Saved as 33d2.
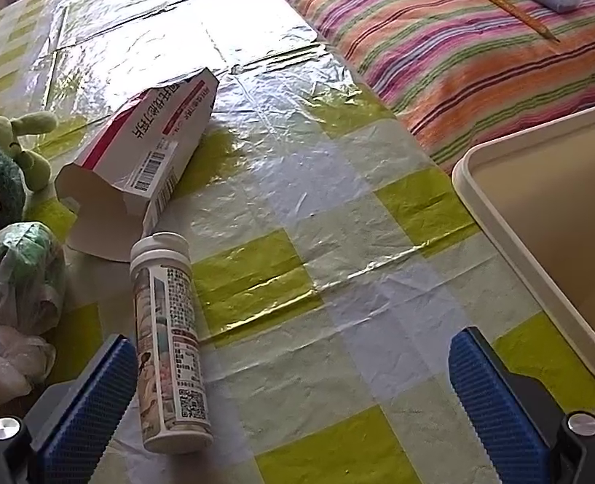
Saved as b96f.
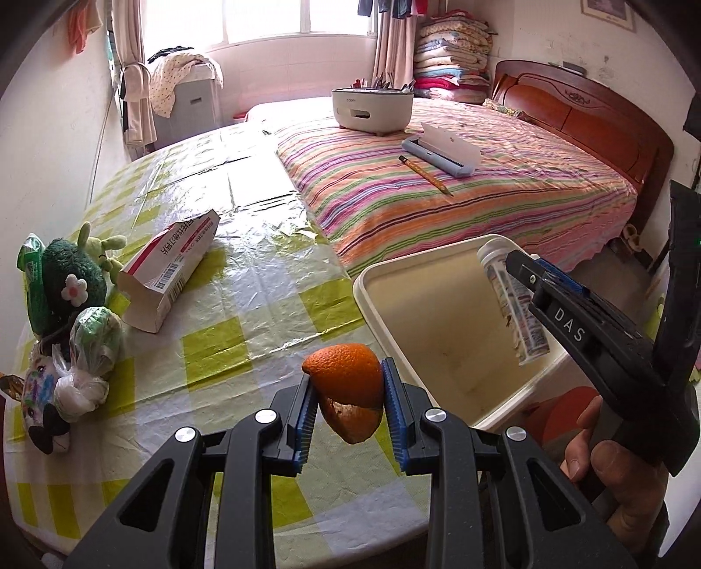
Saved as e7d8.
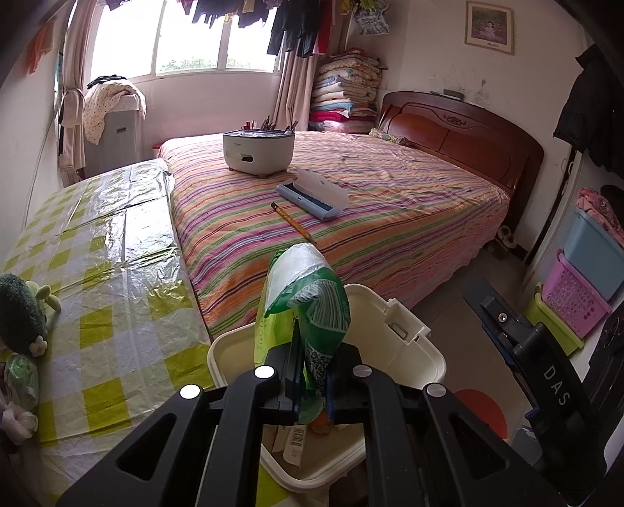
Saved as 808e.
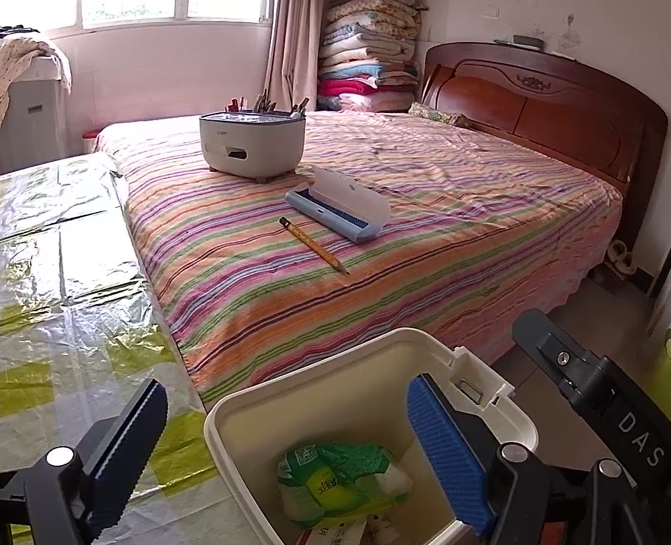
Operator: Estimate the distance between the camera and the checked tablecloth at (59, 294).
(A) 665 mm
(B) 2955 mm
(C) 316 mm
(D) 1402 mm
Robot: C
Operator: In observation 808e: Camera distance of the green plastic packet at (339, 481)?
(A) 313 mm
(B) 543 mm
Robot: A
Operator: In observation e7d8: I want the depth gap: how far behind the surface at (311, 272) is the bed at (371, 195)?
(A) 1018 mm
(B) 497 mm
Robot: B
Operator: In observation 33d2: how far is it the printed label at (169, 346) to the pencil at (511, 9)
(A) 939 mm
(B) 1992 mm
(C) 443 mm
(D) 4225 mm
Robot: C
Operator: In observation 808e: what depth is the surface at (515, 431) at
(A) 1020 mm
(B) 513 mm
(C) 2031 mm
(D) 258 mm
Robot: D
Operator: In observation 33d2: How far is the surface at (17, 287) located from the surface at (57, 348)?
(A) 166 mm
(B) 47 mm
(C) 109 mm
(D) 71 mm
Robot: B
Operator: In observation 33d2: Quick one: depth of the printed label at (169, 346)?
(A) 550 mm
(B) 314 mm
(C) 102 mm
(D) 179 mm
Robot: D
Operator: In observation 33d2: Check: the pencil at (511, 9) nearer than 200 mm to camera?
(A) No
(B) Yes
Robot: A
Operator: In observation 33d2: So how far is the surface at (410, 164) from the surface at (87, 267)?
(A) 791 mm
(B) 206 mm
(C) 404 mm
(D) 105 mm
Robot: B
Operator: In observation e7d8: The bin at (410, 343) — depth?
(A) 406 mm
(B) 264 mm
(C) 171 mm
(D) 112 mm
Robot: B
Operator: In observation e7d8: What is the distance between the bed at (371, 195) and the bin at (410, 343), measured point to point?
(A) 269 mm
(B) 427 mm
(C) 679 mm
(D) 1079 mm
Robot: B
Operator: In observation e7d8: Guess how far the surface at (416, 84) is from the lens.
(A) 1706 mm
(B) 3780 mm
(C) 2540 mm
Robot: A
